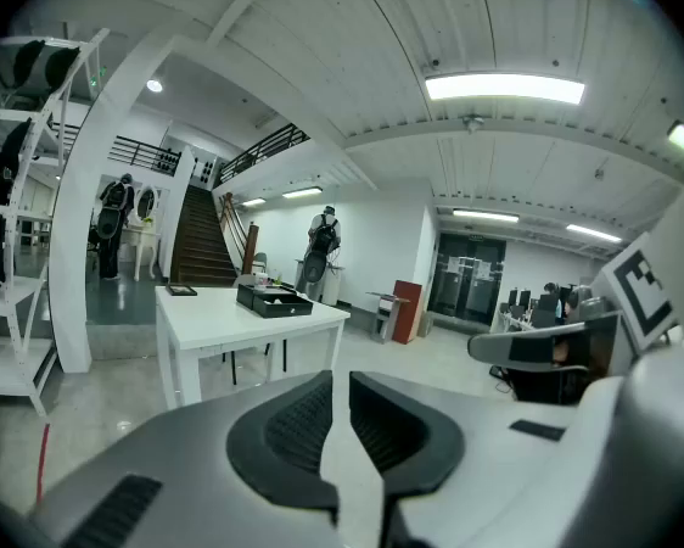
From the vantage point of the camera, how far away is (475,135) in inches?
65.55

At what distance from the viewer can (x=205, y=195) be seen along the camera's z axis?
15.754 feet

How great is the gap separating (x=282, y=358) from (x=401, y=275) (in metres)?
2.29

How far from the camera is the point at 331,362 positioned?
39.43 inches

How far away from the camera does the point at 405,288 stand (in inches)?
116.71

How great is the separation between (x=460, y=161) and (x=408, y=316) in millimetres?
2573

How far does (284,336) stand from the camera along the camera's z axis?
0.63 meters

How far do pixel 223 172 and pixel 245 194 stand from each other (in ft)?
4.97

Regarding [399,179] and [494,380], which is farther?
[399,179]

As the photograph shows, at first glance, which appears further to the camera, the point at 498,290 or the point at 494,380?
the point at 498,290

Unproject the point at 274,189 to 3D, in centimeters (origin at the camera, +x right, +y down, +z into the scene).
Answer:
(-183.0, -232.3, 462.7)

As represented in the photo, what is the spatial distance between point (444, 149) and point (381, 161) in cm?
105.7

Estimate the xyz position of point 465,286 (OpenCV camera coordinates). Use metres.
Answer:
(3.450, 0.334, 4.586)

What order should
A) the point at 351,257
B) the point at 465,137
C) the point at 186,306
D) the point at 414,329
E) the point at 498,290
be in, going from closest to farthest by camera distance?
the point at 186,306 < the point at 465,137 < the point at 414,329 < the point at 351,257 < the point at 498,290

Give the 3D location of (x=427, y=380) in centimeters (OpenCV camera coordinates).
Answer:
(95.8, 117.8, 175.8)

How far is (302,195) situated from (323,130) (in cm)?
247.4

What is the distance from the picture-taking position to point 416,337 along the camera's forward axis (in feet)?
10.79

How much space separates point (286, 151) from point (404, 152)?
2.24m

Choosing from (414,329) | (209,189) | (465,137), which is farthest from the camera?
(209,189)

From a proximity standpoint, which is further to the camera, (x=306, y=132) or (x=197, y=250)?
(x=197, y=250)

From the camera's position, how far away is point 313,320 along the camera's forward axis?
2.467 feet

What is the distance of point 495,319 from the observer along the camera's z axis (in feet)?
13.21

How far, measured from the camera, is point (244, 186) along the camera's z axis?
4499 mm
